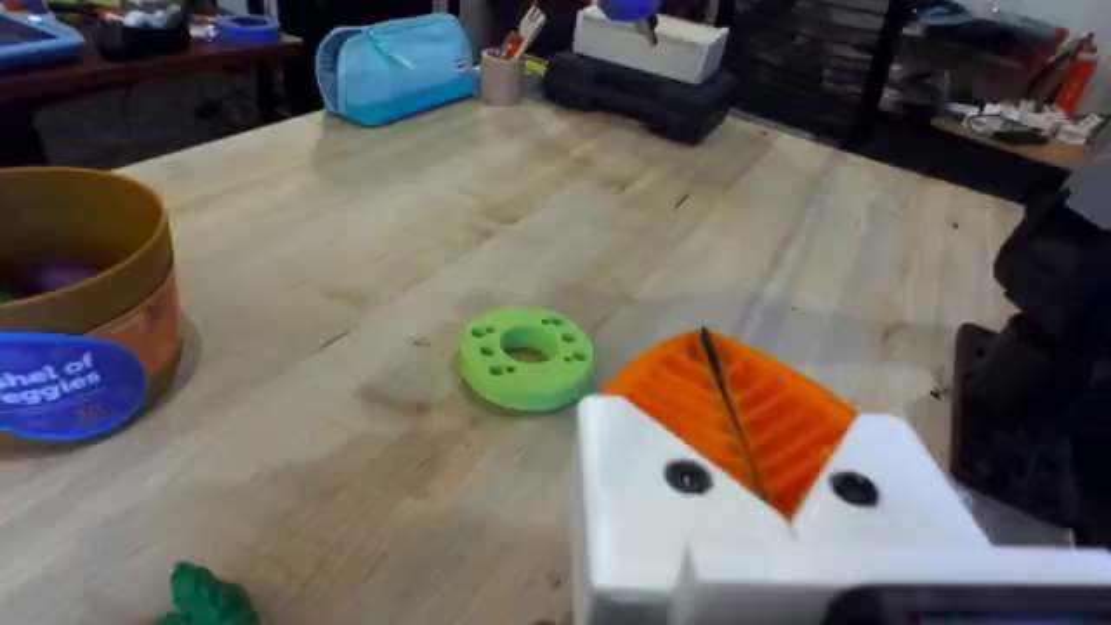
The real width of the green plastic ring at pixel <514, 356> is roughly 3.4 in.
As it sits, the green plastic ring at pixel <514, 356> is 0.8 in tall.
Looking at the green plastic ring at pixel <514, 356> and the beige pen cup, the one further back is the beige pen cup.
